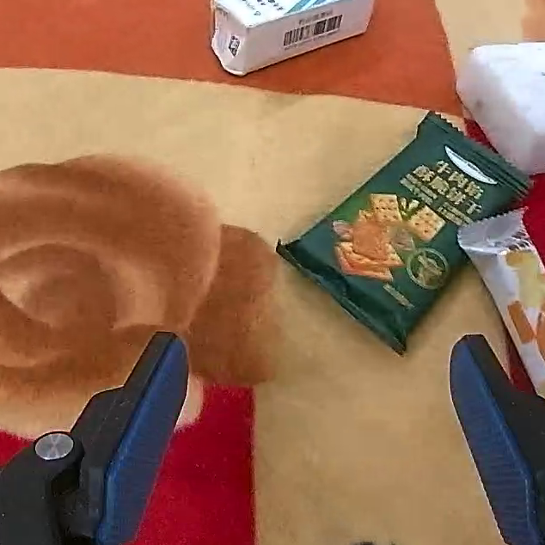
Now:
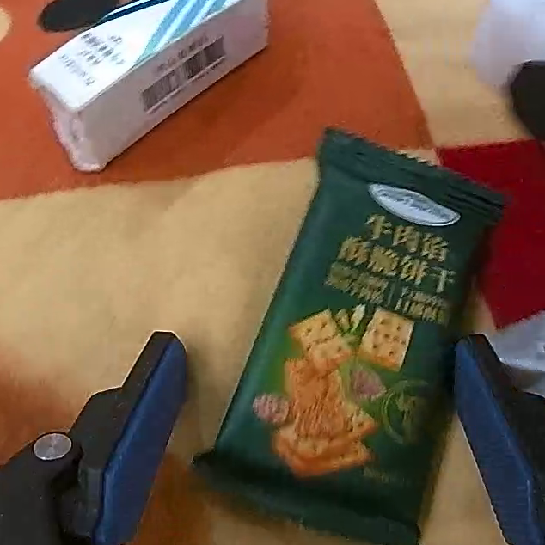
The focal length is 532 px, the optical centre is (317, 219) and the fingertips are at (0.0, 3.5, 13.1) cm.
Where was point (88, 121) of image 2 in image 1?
[249, 39]
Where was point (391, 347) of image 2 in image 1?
[427, 228]
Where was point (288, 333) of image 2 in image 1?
[368, 196]
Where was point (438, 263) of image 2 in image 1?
[473, 199]
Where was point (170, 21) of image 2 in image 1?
out of view
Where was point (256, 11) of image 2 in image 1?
[365, 6]
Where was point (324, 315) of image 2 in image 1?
[393, 196]
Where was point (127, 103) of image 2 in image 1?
[275, 36]
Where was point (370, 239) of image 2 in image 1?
[435, 171]
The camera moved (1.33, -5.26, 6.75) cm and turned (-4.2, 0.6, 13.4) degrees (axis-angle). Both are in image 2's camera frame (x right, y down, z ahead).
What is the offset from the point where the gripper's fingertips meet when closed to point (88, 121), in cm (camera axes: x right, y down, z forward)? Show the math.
Match in image 1: (249, 39)
Lens distortion: too large to triangulate
Estimated depth ≈ 12.9 cm
Right of the camera ≈ -6.0 cm
Down from the camera ≈ -2.6 cm
From the fingertips = (right, down, depth) − fingertips = (-6.0, -2.6, 12.9) − (0.0, 3.5, 13.1) = (-6.0, -6.1, -0.2) cm
Would closing now pinch that exact spot? no
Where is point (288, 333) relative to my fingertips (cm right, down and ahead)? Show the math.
Match in image 1: (368, 196)
Lens distortion: small
Without the rotation = (368, 196) rotated by (4.2, -0.6, -13.4) degrees = (351, 146)
Shift in y = 146 − 333 = -187 px
Pixels from centre = 146 − 219 = -73 px
Depth = (focal length × move down − pixels from centre × move ahead) ÷ shift = (532 × (-5.26) − (-73) × 6.75) ÷ (-187) = (-2798.32 − (-492.75)) ÷ (-187) = -2305.57 ÷ (-187) = 12.3 cm
Right of the camera = (x − centre x) × depth ÷ focal length = (288 − 317) × 12.3 ÷ 532 = -0.7 cm
Down from the camera = (y − centre y) × depth ÷ focal length = (333 − 219) × 12.3 ÷ 532 = 2.6 cm
From the fingertips = (right, down, depth) − fingertips = (-0.7, 2.6, 12.3) − (0.0, 3.5, 13.1) = (-0.7, -0.9, -0.8) cm
Would closing now pinch that exact spot? yes
